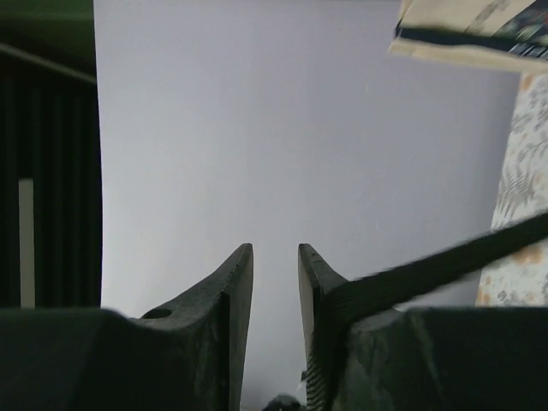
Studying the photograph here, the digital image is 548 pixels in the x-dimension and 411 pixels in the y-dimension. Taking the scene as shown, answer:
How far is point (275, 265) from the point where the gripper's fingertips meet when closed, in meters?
0.676

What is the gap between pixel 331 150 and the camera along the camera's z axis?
0.749 meters

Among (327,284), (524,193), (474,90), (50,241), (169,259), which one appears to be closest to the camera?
(327,284)

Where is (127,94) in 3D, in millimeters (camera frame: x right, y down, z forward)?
(-369, -281, 818)

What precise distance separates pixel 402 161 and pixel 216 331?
2.388 feet

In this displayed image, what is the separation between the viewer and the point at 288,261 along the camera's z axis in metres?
0.807

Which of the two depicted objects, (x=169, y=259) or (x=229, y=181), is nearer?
(x=229, y=181)

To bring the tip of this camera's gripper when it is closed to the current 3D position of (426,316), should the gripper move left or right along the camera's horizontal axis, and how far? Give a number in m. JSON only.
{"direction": "right", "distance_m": 0.017}

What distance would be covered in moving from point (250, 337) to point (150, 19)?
811 mm

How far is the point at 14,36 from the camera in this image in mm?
1505

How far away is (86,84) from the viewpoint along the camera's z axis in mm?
2086

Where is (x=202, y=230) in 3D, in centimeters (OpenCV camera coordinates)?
(-18.6, 5.4, 83.4)

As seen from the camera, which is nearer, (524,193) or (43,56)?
(524,193)

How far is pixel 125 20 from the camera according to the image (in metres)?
0.788

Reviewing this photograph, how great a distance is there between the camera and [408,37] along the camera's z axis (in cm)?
41.8

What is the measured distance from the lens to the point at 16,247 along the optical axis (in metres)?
1.829

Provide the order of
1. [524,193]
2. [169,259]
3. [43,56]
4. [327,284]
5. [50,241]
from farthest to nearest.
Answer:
[50,241] > [43,56] > [169,259] > [524,193] > [327,284]

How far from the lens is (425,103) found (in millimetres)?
699

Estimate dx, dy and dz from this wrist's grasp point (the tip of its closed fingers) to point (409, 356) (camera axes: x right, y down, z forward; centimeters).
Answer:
(1.5, -0.4, -11.6)

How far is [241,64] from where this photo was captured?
2.479ft

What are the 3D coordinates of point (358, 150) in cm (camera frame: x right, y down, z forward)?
(17.8, -13.0, 73.9)

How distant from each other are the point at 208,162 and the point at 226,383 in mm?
758

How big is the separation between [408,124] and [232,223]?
1.502 feet

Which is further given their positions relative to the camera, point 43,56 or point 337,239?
point 43,56

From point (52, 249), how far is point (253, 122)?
188.9 centimetres

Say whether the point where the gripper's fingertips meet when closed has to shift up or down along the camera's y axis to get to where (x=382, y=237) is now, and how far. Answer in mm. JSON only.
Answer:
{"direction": "down", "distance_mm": 45}

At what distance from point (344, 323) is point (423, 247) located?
0.747 metres
